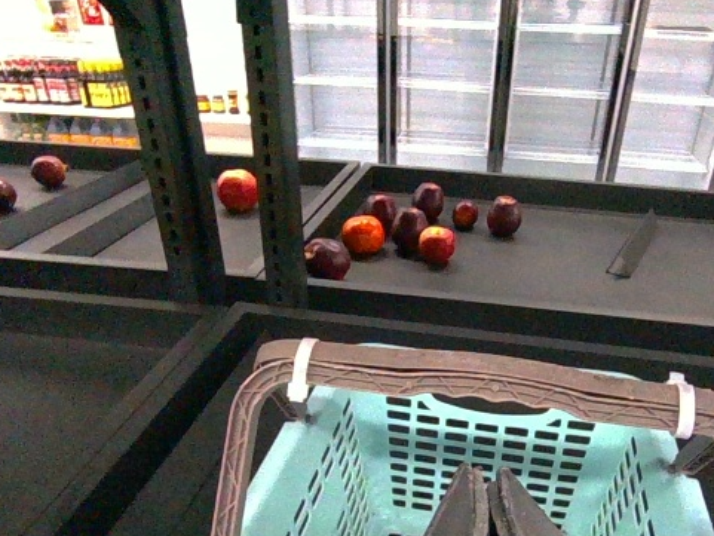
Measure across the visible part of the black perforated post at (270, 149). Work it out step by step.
Real size ≈ 5.4 cm
Edges: (254, 151), (296, 147)
Apparent size = √((296 - 254)² + (151 - 147)²) = 42 px
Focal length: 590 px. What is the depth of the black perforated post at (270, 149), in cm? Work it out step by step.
Depth = focal length · real size / apparent size = 590 · 5.4 / 42 = 75.9 cm
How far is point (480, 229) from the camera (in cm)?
137.1
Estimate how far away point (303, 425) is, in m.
0.44
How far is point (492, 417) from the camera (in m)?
0.54
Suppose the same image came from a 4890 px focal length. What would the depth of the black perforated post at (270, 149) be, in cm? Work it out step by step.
Depth = focal length · real size / apparent size = 4890 · 5.4 / 42 = 628.7 cm
